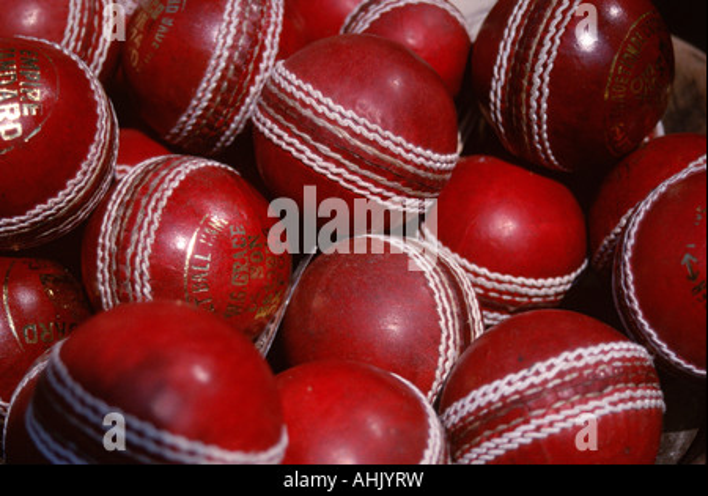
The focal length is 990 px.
[request] Depth estimate for the red cricket ball at pixel [158, 391], please.
[reply] The camera is 10.0 inches from the red cricket ball at pixel [158, 391].
